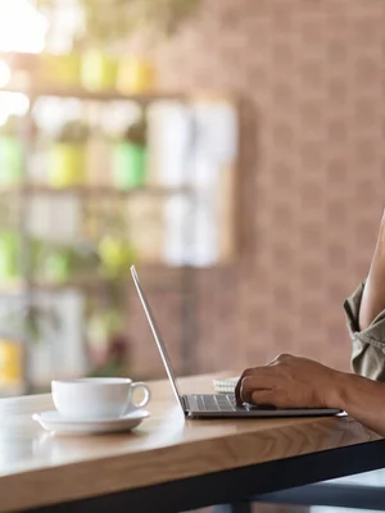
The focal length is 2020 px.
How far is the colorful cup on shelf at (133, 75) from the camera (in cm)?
820.3
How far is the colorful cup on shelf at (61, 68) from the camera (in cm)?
800.0
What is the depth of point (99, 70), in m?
8.085
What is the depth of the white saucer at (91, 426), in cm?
247.6
